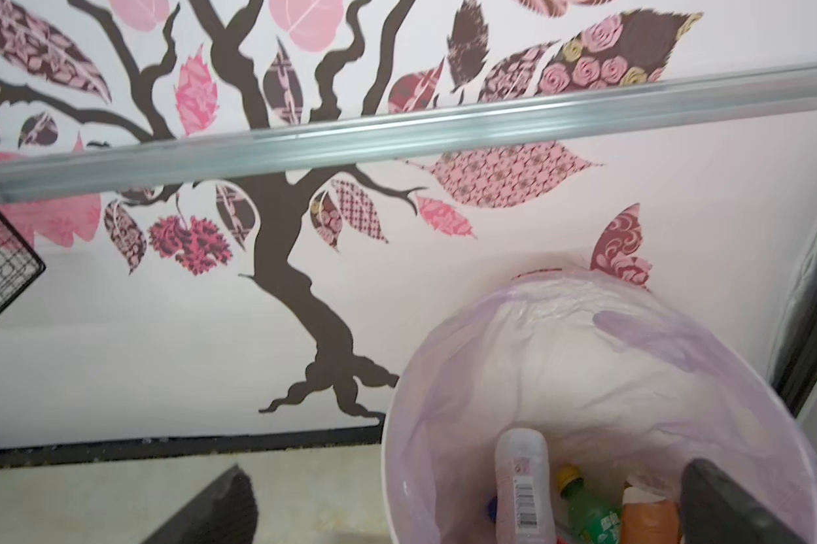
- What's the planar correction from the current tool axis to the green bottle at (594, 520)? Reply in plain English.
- Adjust 13.8 centimetres to the right and 36.5 centimetres down.
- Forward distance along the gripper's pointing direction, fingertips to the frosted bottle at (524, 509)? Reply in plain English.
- Looks like 19.6 centimetres.
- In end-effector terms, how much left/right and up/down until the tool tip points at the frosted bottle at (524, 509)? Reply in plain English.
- Shift it 5.9 centimetres to the right and 31.1 centimetres down.
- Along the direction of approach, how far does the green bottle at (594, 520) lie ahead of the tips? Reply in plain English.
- Still 21.9 centimetres.
